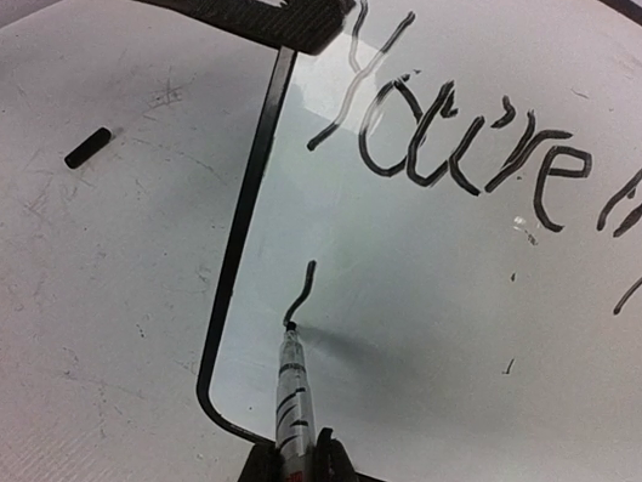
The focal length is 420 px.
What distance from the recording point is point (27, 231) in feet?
0.777

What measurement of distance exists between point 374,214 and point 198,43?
1.218ft

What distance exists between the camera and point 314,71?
0.117 metres

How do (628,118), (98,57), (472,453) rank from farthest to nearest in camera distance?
1. (98,57)
2. (472,453)
3. (628,118)

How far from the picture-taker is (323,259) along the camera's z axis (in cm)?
13.7

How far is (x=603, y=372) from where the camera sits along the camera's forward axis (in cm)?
12.8

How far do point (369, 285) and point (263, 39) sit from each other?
84 millimetres

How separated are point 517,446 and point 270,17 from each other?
0.178 m

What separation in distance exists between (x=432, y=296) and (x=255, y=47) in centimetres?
36.7

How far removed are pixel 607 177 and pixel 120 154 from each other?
1.003 ft

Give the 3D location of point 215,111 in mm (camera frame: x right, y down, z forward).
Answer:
(-88, -110, 333)

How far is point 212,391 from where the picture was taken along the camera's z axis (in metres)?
0.165

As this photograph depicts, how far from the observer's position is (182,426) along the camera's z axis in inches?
7.42

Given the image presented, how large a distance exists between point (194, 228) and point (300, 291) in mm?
141

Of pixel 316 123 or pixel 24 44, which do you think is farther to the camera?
pixel 24 44

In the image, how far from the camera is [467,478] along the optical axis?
0.154 m

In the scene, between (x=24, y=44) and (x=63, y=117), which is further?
(x=24, y=44)

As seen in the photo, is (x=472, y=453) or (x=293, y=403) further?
(x=472, y=453)

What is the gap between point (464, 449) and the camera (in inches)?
5.87

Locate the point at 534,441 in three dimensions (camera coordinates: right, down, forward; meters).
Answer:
(0.089, 0.081, 0.142)

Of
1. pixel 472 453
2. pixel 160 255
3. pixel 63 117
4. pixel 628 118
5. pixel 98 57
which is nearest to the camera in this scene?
pixel 628 118

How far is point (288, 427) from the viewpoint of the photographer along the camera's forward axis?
3.69 inches

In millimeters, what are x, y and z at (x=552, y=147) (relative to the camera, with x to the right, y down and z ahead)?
(70, -28, 111)
